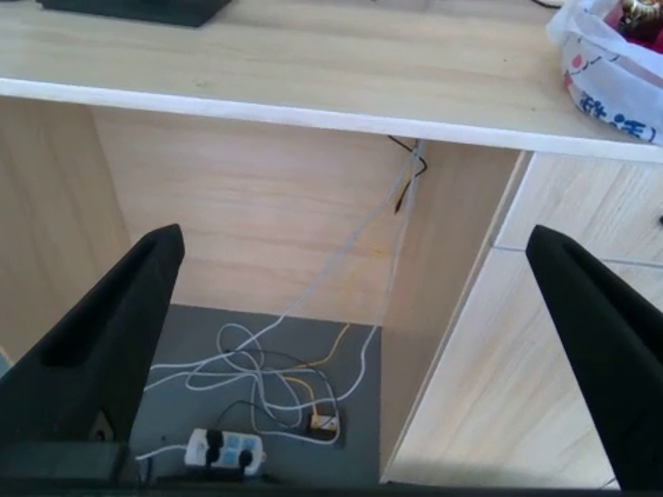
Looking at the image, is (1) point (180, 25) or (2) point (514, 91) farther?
(1) point (180, 25)

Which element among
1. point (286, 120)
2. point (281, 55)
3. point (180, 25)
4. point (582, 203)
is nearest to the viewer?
point (286, 120)

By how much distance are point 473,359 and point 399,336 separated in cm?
37.3

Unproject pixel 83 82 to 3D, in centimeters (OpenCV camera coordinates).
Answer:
(-24.6, -16.6, 45.1)

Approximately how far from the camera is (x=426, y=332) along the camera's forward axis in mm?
797

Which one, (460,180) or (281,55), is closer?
(281,55)

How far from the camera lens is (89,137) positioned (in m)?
0.980

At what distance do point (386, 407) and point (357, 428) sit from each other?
0.122 m

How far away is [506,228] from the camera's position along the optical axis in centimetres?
52.3

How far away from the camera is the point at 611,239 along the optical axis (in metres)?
0.524

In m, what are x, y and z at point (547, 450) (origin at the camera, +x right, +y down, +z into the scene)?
(0.432, 0.404, 0.900)

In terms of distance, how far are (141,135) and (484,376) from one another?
86.1cm

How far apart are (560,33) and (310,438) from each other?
105.0 cm

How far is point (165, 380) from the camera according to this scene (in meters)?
1.285

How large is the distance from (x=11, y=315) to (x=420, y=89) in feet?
2.730

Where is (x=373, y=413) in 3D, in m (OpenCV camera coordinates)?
(0.118, 0.452, 1.238)

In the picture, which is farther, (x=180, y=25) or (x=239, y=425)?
(x=239, y=425)

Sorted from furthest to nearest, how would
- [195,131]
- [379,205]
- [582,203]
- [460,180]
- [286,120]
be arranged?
1. [379,205]
2. [195,131]
3. [460,180]
4. [582,203]
5. [286,120]

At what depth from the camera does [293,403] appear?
124.7cm

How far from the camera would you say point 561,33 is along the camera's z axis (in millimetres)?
503

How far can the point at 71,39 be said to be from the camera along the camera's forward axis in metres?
0.530

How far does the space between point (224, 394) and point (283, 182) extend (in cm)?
62.0

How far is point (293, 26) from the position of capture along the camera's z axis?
2.004ft
